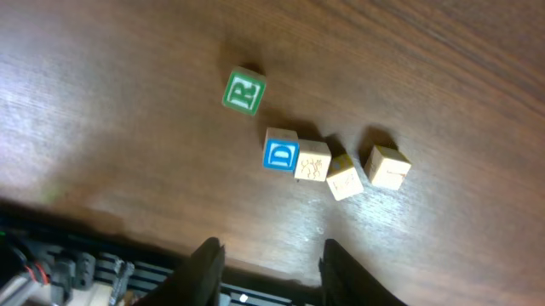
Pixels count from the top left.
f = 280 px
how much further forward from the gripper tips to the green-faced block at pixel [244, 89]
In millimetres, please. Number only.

156

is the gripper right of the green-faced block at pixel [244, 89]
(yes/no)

yes

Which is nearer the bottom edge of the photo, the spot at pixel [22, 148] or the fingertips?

the fingertips

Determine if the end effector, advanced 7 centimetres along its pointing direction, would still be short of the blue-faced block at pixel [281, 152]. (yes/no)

yes

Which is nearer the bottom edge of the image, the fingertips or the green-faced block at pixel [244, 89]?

the fingertips

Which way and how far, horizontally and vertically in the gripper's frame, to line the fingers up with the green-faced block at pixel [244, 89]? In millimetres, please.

22 left and 24 up

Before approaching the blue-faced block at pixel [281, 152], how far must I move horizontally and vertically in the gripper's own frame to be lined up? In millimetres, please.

9 right and 35 down

